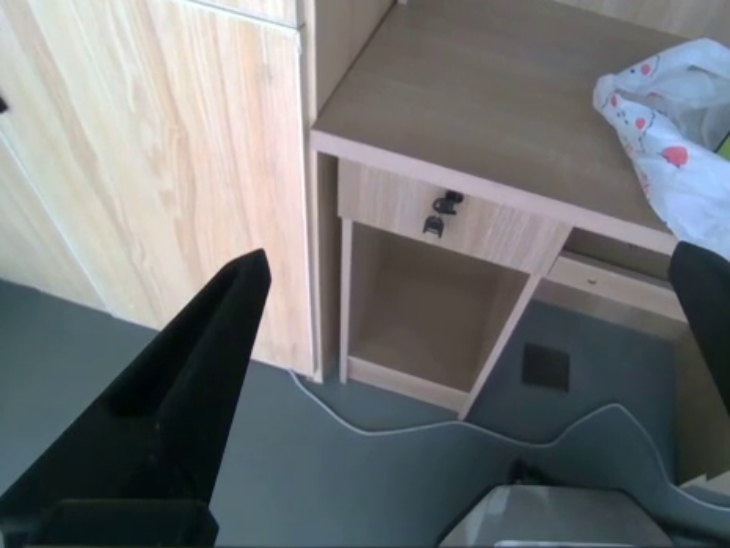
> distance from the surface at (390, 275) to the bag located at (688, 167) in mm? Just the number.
727
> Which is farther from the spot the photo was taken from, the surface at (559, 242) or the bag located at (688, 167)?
surface at (559, 242)
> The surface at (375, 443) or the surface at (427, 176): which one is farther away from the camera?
surface at (375, 443)
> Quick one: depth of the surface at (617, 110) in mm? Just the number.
542
